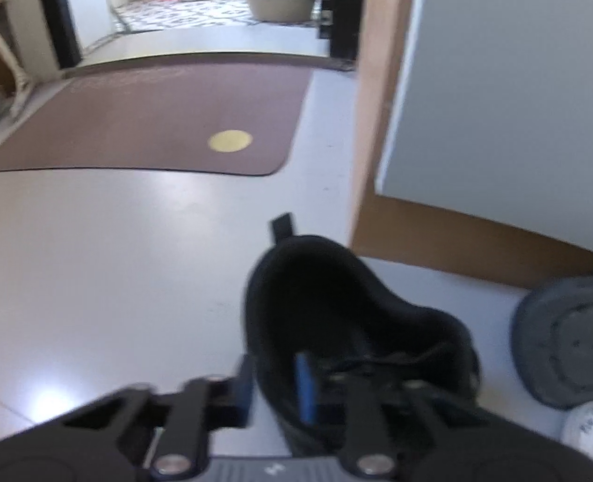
Query: Is the brown mat at (147, 124) nearer the camera than point (444, 27), or is it the reverse? Answer in JSON.
Result: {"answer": "point (444, 27)"}
Query: the depth at point (395, 66) in millimetres? Answer in JSON.
Result: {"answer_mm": 191}
Query: I need to know which is nearer the camera, point (268, 76) or point (486, 318). Answer in JSON.
Result: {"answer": "point (486, 318)"}
Query: Report the depth value at point (400, 80). [millimetres] Answer in JSON.
Result: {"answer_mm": 194}
Query: Point (356, 44) and the brown mat at (147, 124): distance in millimetres? Answer in JSON.
Result: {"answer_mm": 416}
Query: What's the range from the camera to point (200, 305) in millimetres? Answer in JSON.
Result: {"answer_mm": 284}
Query: what is distance of point (356, 44) to the camera
[millimetres] Answer in JSON.
Result: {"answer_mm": 592}
